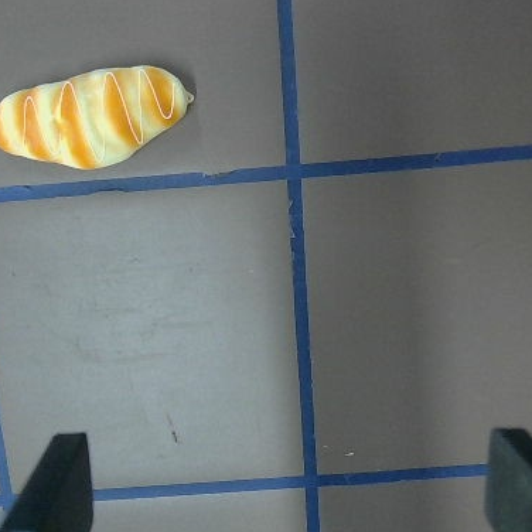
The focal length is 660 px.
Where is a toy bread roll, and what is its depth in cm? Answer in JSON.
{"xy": [87, 120], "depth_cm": 42.5}
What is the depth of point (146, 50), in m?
0.449
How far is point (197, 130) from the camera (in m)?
0.460
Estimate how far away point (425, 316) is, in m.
0.486
